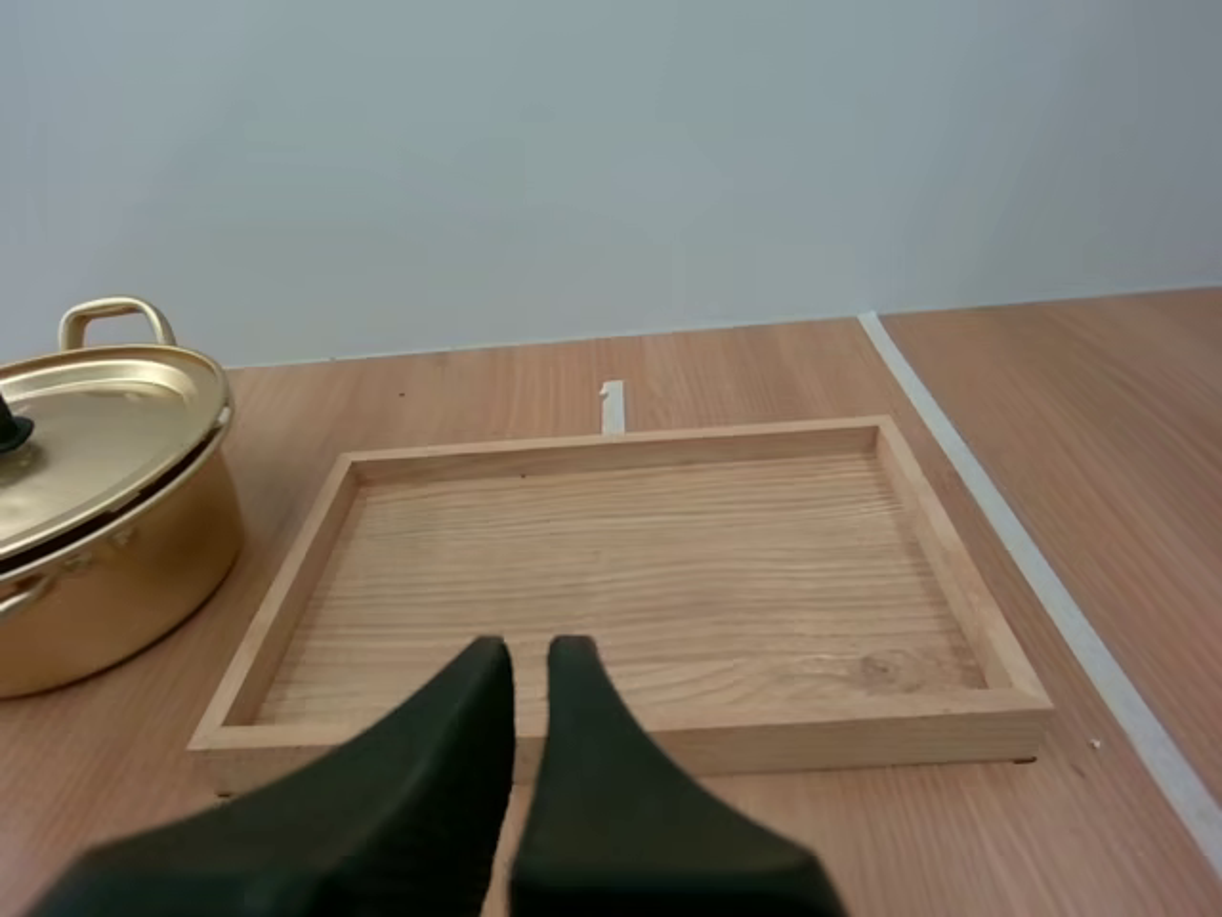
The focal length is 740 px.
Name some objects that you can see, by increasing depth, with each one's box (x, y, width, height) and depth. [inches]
- gold pot: [0, 298, 242, 399], 9.9 in
- wooden tray: [191, 416, 859, 377], 10.8 in

